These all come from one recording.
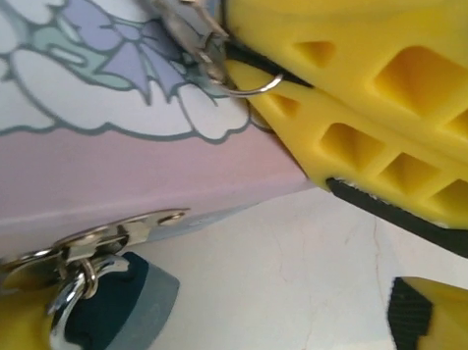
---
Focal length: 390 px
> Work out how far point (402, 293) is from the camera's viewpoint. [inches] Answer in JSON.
{"result_in": 3.5}
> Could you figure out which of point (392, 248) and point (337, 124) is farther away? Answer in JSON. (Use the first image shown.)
{"result": "point (392, 248)"}
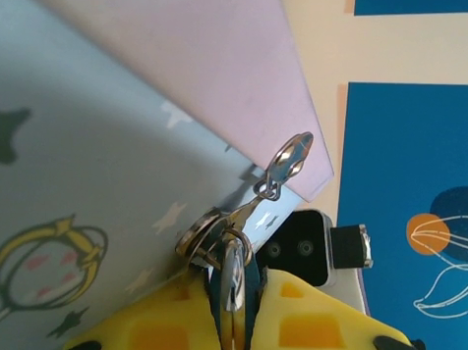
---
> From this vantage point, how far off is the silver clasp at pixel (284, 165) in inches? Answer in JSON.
{"result_in": 3.6}
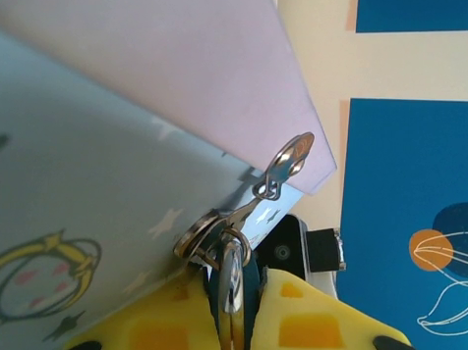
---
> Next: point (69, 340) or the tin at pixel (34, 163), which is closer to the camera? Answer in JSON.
{"result": "tin at pixel (34, 163)"}
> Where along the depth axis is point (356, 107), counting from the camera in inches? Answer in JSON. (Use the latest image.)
{"result_in": 24.8}
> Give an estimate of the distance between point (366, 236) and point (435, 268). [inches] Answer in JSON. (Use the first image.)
{"result_in": 4.6}
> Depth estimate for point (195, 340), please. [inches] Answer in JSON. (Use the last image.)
{"result_in": 2.5}
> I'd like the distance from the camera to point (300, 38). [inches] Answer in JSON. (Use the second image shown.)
{"result_in": 25.5}
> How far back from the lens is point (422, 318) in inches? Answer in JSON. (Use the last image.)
{"result_in": 23.1}
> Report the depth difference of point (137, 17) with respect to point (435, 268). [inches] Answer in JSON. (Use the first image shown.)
{"result_in": -10.7}
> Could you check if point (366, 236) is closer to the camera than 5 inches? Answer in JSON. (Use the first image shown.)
{"result": false}
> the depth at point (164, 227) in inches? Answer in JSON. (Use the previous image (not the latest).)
{"result_in": 2.6}
